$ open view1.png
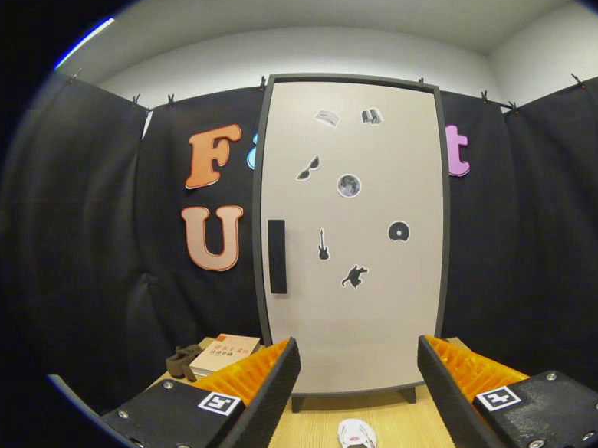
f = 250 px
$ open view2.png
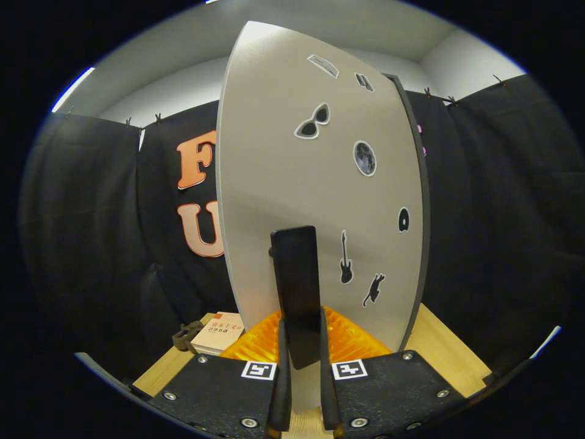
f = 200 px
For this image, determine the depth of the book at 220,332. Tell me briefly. The book at 220,332 is at a depth of 55.8 cm.
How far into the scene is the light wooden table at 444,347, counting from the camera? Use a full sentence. Relative to the camera, the light wooden table at 444,347 sits at a depth of 37.5 cm.
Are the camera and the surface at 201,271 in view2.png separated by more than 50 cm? Yes
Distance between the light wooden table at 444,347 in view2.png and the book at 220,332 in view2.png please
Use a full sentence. Going straight from the light wooden table at 444,347 in view2.png to the book at 220,332 in view2.png covers 79.0 cm.
